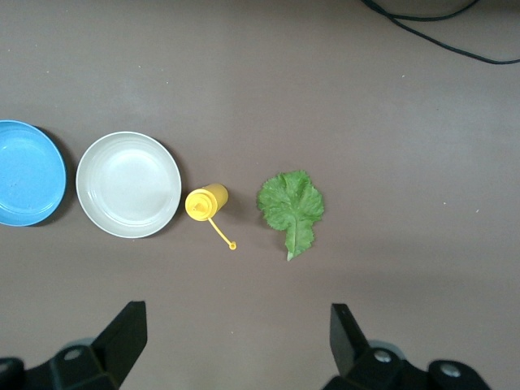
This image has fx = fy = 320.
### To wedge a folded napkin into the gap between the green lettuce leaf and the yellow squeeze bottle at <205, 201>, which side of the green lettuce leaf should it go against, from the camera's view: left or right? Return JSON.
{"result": "left"}

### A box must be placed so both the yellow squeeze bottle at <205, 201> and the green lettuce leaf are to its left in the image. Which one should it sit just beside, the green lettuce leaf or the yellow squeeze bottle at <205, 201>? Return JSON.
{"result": "the green lettuce leaf"}

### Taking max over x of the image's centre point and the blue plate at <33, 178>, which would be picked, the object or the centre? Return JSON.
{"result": "the centre"}

